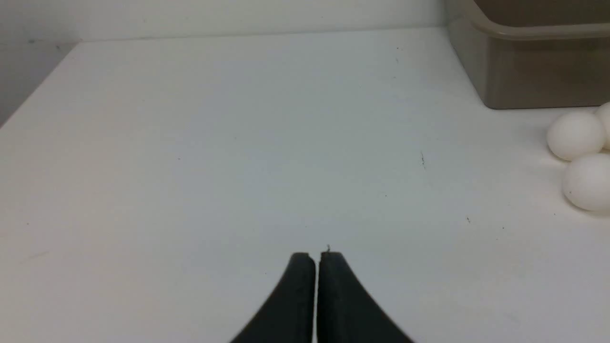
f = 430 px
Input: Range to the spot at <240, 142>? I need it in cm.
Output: Approximately 38.9 cm
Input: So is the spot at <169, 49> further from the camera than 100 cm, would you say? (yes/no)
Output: No
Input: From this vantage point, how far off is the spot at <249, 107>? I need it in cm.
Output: Approximately 43.2 cm
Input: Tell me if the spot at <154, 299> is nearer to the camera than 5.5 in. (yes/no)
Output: No
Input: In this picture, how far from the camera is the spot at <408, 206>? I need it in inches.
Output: Approximately 12.7 in
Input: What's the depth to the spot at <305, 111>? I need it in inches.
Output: Approximately 16.6 in
